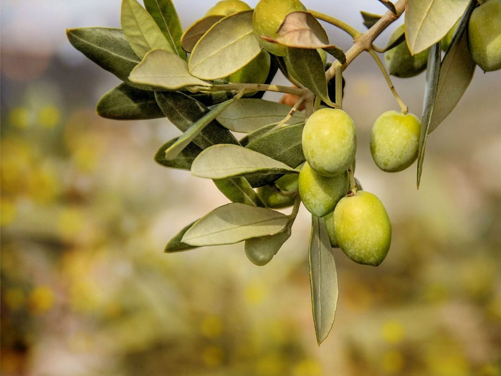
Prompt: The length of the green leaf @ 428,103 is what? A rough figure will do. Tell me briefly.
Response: I make the green leaf @ 428,103 about 2 inches.

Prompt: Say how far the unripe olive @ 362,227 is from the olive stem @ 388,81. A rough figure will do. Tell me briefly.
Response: I get 2 inches.

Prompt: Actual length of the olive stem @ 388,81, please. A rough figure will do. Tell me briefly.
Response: It comes to about 1 inch.

